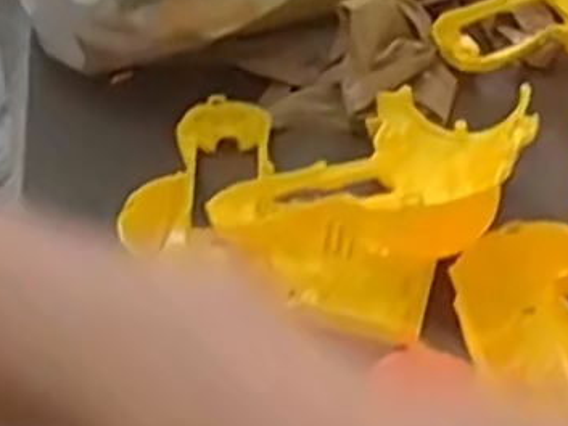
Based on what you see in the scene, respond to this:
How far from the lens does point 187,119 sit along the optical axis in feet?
1.549

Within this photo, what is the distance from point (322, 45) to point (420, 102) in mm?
63

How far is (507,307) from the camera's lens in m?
0.419

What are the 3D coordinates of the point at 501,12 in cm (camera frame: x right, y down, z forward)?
(11.7, -10.9, 54.1)

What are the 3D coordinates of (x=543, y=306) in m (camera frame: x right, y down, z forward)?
(0.106, 0.038, 0.417)

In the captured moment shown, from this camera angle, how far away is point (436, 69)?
50.9 cm

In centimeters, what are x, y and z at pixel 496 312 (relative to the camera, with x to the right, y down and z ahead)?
(8.8, 4.1, 41.9)

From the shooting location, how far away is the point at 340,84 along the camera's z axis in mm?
494

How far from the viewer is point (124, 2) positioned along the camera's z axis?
1.499 feet

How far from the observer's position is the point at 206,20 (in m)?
0.466

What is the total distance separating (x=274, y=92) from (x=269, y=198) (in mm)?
93

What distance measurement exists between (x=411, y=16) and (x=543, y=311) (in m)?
0.180

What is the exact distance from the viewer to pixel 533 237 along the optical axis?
41.4cm

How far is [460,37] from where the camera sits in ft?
1.714

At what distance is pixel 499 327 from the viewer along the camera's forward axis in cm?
42.0

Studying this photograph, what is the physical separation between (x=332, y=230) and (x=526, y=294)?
0.084m

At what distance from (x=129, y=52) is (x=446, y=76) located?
6.40 inches

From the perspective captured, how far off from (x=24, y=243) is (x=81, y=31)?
0.287m
